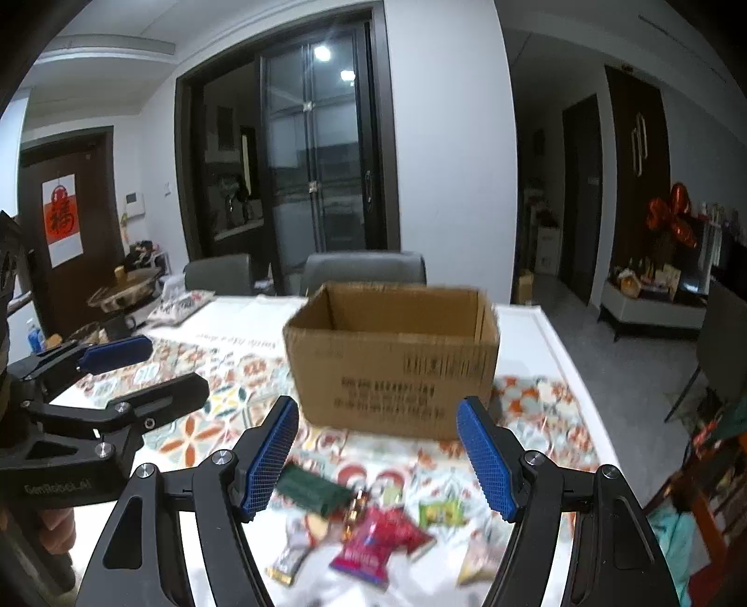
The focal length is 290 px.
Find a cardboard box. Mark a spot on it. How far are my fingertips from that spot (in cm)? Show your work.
Where the fingertips would meet: at (380, 401), depth: about 12.9 cm
Cardboard box: at (385, 359), depth: about 28.7 cm
Forward = object depth - fingertip depth = 28.7 - 12.9 = 15.8 cm
Right of the fingertips: about 0.6 cm
Down from the fingertips: about 0.1 cm
Straight-line distance = sqrt(forward^2 + right^2 + down^2) = sqrt(15.8^2 + 0.6^2 + 0.1^2) = 15.8 cm
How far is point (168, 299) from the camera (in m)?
0.726
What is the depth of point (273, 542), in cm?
21.6
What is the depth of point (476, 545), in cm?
20.5
